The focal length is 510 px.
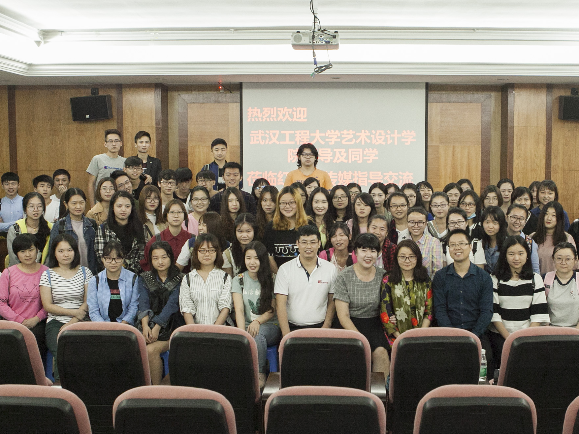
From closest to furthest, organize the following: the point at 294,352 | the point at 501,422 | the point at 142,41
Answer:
1. the point at 501,422
2. the point at 294,352
3. the point at 142,41

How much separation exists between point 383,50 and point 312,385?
5.13 m

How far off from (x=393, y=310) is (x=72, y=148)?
5.84 m

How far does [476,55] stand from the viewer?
637 centimetres

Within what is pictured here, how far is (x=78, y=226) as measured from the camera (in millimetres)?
4461

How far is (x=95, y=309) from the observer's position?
3711 mm

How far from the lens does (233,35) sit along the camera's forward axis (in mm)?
6423

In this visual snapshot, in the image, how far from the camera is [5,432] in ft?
5.68

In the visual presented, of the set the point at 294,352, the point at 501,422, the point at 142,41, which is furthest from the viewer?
the point at 142,41

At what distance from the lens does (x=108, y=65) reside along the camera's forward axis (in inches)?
261

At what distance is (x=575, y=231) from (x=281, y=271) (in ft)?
8.28

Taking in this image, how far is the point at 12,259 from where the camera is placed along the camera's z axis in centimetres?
470

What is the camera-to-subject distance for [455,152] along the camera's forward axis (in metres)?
7.24

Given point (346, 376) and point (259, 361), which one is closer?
point (346, 376)

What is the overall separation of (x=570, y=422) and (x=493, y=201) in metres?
3.39

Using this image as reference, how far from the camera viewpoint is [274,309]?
3.68 meters

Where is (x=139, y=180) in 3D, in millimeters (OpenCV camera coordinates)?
(-1729, -424, 6132)

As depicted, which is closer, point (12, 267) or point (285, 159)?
point (12, 267)

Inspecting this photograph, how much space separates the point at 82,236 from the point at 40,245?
1.46 ft

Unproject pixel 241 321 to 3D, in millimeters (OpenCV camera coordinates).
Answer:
(-323, 717, 3567)

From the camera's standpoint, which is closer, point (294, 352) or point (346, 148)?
point (294, 352)

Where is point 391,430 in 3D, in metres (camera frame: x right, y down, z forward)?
(0.48, 1.00, 2.38)

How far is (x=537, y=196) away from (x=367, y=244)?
9.33ft
